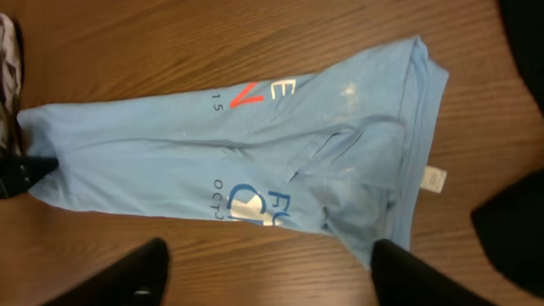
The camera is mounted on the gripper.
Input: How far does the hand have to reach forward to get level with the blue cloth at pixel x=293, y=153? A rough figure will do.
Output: 0.27 metres or so.
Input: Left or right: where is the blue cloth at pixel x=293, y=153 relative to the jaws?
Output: Should be right.
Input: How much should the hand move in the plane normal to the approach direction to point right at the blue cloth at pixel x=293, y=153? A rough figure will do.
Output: Move the gripper 0.03 metres right and 0.09 metres down.
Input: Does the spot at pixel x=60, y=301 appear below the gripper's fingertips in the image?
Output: Yes.
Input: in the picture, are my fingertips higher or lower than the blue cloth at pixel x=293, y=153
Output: In the picture, the fingertips appear lower than the blue cloth at pixel x=293, y=153.
